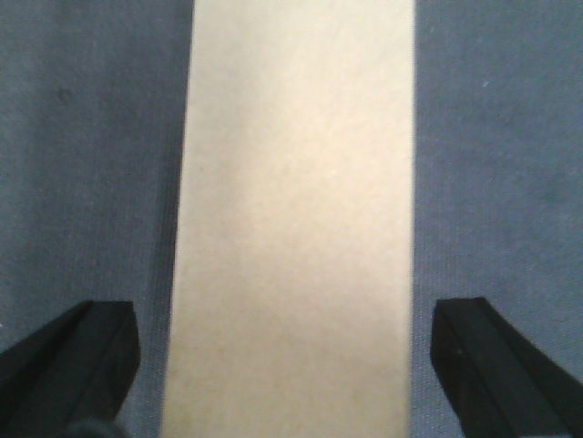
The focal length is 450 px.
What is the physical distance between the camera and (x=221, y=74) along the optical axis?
4.42 inches

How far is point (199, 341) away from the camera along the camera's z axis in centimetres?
9.9

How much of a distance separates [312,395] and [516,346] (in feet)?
0.14

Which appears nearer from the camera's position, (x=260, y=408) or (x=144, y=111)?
(x=260, y=408)

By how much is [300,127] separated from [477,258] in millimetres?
193

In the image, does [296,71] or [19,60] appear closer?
[296,71]

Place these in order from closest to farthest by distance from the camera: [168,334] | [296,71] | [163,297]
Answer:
[296,71] → [168,334] → [163,297]

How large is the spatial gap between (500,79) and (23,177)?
28.4 centimetres

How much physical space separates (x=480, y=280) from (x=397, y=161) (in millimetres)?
184

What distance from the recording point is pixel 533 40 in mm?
277

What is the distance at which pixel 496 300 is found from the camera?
0.848 ft

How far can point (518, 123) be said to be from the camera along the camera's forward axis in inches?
10.64

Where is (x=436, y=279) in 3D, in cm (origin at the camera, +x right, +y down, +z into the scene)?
(8.9, 4.5, 25.9)

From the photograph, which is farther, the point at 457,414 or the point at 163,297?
the point at 163,297

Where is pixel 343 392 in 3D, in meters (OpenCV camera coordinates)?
(0.013, 0.041, 0.096)

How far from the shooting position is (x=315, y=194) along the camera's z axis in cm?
10.5

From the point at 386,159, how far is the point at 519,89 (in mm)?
211

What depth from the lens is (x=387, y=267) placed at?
0.332ft

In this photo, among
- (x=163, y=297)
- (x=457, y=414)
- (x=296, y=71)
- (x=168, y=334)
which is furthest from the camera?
(x=163, y=297)

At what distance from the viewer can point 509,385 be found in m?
0.07

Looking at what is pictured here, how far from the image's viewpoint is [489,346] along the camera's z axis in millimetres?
86

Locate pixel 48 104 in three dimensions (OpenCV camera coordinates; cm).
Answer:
(-13.4, -5.5, 26.3)
